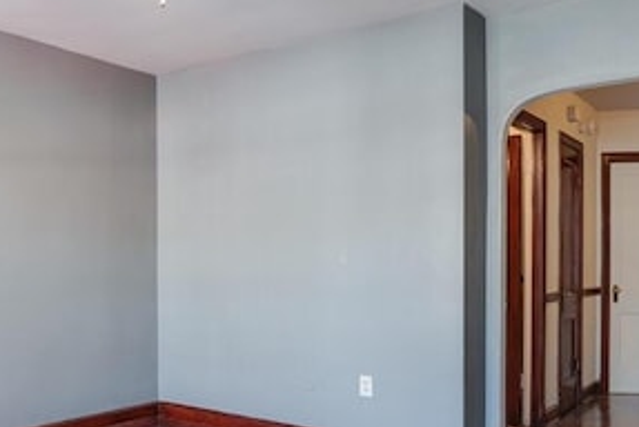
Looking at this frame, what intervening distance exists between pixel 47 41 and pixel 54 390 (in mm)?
2218

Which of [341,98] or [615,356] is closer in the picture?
[341,98]

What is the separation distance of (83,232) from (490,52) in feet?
8.85

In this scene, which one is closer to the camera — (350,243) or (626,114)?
(350,243)

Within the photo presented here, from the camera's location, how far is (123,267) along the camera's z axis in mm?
4795

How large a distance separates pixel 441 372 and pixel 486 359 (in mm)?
339

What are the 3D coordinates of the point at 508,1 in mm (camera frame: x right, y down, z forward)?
(944, -1102, 4067)

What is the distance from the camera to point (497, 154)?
4294mm

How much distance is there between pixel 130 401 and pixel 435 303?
2236 millimetres

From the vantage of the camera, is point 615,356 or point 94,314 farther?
point 615,356

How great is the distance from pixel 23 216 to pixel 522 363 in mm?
3448

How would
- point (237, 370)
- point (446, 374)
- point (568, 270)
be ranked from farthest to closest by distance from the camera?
1. point (568, 270)
2. point (237, 370)
3. point (446, 374)

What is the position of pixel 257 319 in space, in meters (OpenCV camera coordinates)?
(-0.43, 0.71, 4.64)

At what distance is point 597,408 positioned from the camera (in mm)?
6048

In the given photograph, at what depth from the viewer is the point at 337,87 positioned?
4436 millimetres

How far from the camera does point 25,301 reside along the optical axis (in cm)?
404

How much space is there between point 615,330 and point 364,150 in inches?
143

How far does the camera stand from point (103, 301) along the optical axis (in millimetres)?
4603

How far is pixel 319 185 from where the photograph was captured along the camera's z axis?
4472mm

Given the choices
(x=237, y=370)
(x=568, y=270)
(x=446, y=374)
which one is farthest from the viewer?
(x=568, y=270)

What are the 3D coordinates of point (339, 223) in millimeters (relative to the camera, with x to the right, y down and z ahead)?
(96, 69, 4382)

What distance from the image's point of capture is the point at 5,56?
401 cm

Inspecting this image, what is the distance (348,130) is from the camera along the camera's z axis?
4.39 metres
